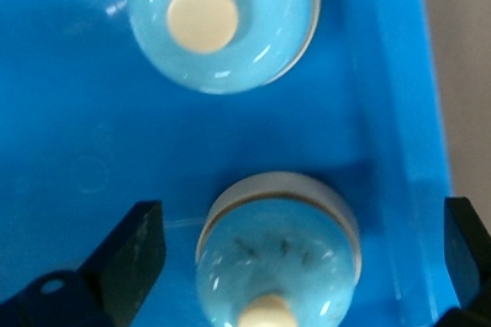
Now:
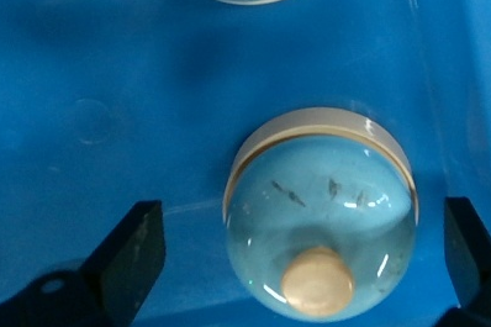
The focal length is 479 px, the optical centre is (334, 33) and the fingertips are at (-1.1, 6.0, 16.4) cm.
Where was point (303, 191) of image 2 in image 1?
[259, 248]
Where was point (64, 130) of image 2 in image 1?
[66, 180]
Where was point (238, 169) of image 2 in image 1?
[211, 222]
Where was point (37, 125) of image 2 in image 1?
[44, 174]
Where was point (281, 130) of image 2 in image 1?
[248, 191]
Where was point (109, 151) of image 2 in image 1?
[103, 199]
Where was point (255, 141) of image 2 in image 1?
[227, 198]
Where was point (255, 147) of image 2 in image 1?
[226, 204]
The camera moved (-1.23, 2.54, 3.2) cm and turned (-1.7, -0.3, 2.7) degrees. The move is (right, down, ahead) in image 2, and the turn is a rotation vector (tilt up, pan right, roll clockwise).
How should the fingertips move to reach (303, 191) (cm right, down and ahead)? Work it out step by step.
In image 1: (259, 248)
Lens distortion: small
With the camera's turn undone = (259, 248) rotated by (1.7, 0.3, -2.7) degrees = (272, 234)
Disparity in y = 234 - 191 = 43 px
Pixels from centre = 234 - 33 = 201 px
Depth = (focal length * move down - pixels from centre * move ahead) / disparity = (479 * 2.54 - 201 * 3.2) / 43 = (1216.66 - 643.2) / 43 = 573.46 / 43 = 13.3 cm
Right of the camera = (x - centre x) * depth / focal length = (303 - 334) * 13.3 / 479 = -0.9 cm
Down from the camera = (y - centre y) * depth / focal length = (191 - 33) * 13.3 / 479 = 4.4 cm
From the fingertips = (right, down, depth) - fingertips = (-0.9, 4.4, 13.3) - (-1.1, 6.0, 16.4) = (0.2, -1.6, -3.1) cm
Would closing now pinch that exact spot? no
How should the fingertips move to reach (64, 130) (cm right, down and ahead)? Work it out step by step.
In image 1: (66, 180)
Lens distortion: small
With the camera's turn undone = (66, 180) rotated by (1.7, 0.3, -2.7) degrees = (78, 176)
Disparity in y = 176 - 130 = 46 px
Pixels from centre = 176 - 33 = 143 px
Depth = (focal length * move down - pixels from centre * move ahead) / disparity = (479 * 2.54 - 143 * 3.2) / 46 = (1216.66 - 457.6) / 46 = 759.06 / 46 = 16.5 cm
Right of the camera = (x - centre x) * depth / focal length = (64 - 334) * 16.5 / 479 = -9.3 cm
Down from the camera = (y - centre y) * depth / focal length = (130 - 33) * 16.5 / 479 = 3.3 cm
From the fingertips = (right, down, depth) - fingertips = (-9.3, 3.3, 16.5) - (-1.1, 6.0, 16.4) = (-8.2, -2.7, 0.1) cm
Would closing now pinch that exact spot? no
